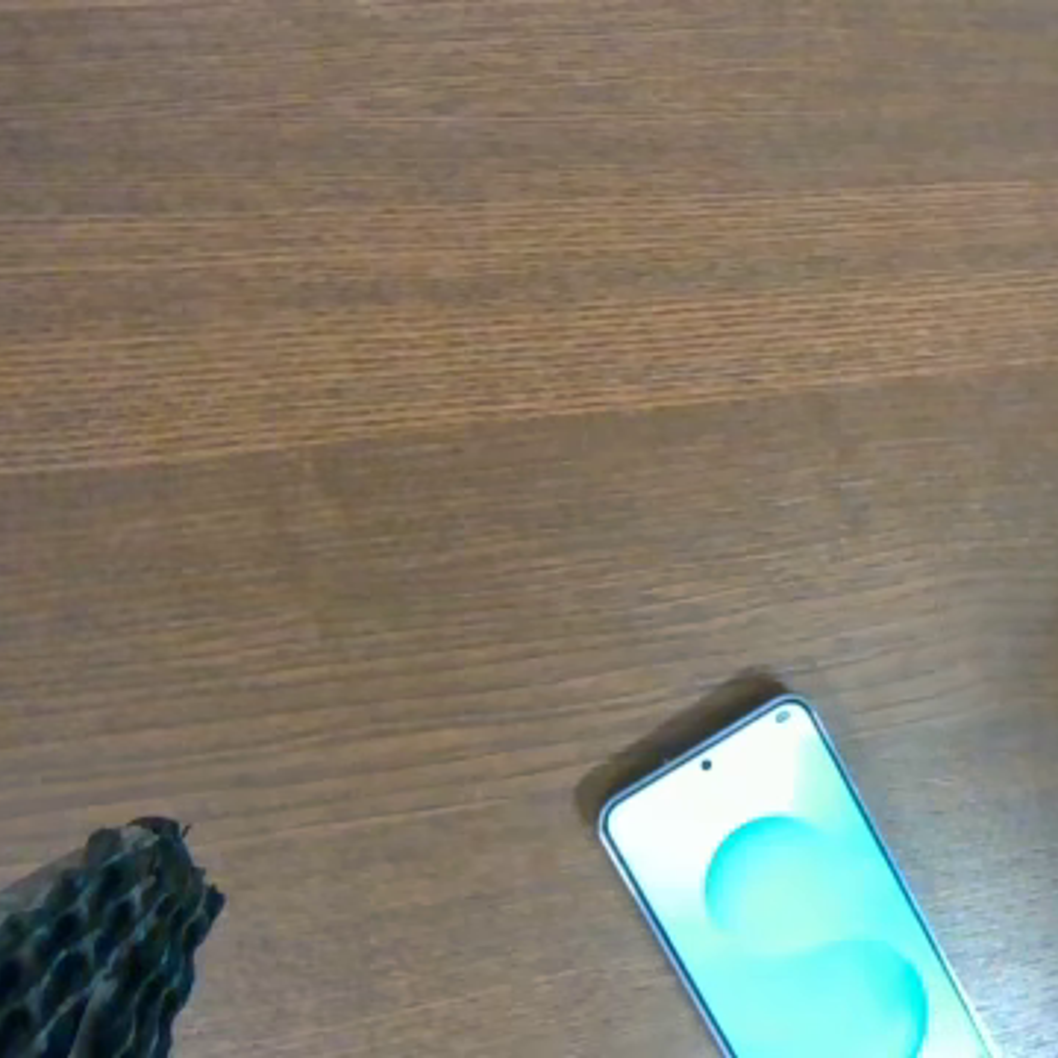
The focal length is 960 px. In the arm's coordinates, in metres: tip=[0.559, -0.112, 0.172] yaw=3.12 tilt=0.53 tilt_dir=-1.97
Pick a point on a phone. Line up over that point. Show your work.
Phone: at (753, 862)
Where the gripper would land: (517, 672)
Offset right in the image ≈ 0.067 m
Offset up in the image ≈ -0.055 m
Image right, in the arm's axes = (cos(yaw), sin(yaw)) = (cos(3.12), sin(3.12)) = (-1.000, 0.022)
Image up, in the arm's axes = (-sin(yaw), cos(yaw)) = (-0.022, -1.000)
Move = offset right · image right + offset up · image up = 0.067 · (-1.000, 0.022) + (-0.055) · (-0.022, -1.000) = (-0.066, 0.056) m
Goal = tip + move = (0.559, -0.112) + (-0.066, 0.056) = (0.493, -0.056) m
Length of the move = √((-0.066)² + 0.056²) = 0.087 m
Already lined up (within 0.02 m)? 0.087 ≥ 0.02, so no
